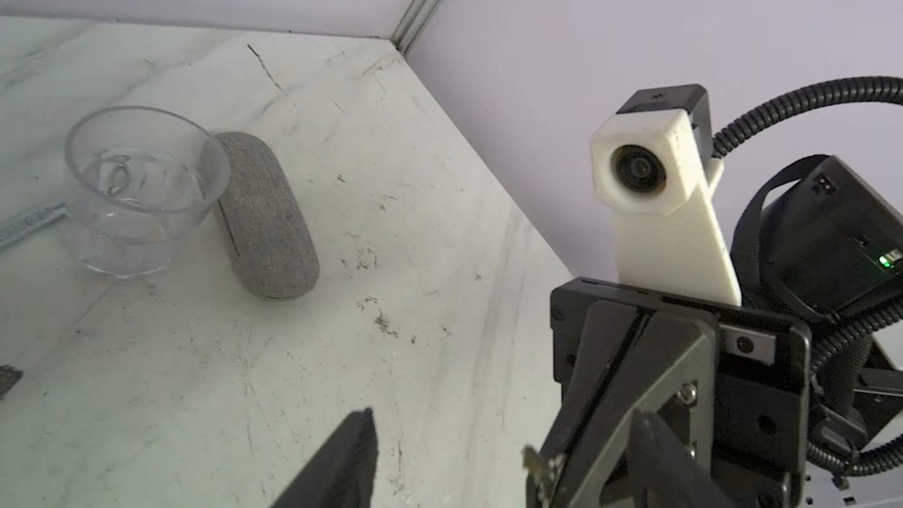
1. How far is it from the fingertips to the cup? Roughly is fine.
34 cm.
